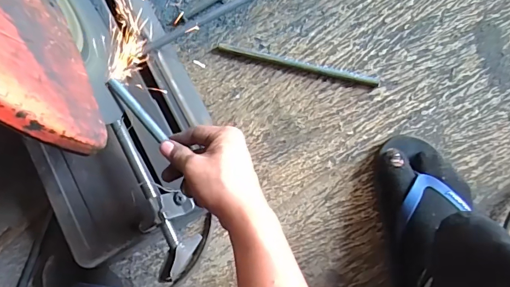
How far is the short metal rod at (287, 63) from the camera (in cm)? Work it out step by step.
Opposite edges: (216, 46), (379, 83)
Physical size ≈ 25.7 cm
Apparent size = sqrt((379 - 216)^2 + (83 - 46)^2) = 167 px
Focal length ≈ 380 px
Depth = focal length * physical size / apparent size = 380 * 25.7 / 167 = 58.5 cm
